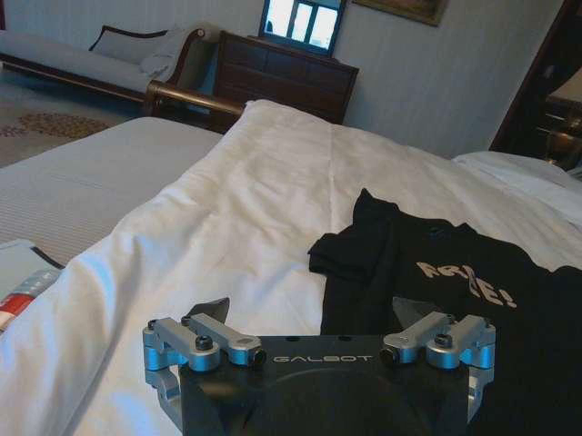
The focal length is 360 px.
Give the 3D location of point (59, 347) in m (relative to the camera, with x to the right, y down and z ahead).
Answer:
(-0.189, 0.102, 0.288)

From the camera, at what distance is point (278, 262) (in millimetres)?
469

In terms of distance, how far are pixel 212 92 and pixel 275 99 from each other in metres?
0.58

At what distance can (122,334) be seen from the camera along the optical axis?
1.108 ft

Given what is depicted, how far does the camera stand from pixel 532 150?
132.07 inches

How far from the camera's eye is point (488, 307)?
1.569 ft

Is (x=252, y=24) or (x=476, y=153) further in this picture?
(x=252, y=24)

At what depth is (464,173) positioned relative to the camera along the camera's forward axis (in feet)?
4.53

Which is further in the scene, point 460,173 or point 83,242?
point 460,173

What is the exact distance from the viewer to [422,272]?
513 millimetres

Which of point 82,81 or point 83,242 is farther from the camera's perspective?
point 82,81

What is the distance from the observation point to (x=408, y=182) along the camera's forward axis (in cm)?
101.2

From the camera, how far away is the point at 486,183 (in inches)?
51.42

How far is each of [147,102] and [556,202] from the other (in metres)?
1.68

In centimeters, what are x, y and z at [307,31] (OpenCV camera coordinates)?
(13.9, -174.5, 325.1)

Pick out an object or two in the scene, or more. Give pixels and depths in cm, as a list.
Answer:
- T-shirt [437, 282]: 49.9 cm

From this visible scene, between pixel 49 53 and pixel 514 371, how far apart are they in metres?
3.53

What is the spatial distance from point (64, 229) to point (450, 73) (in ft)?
11.76
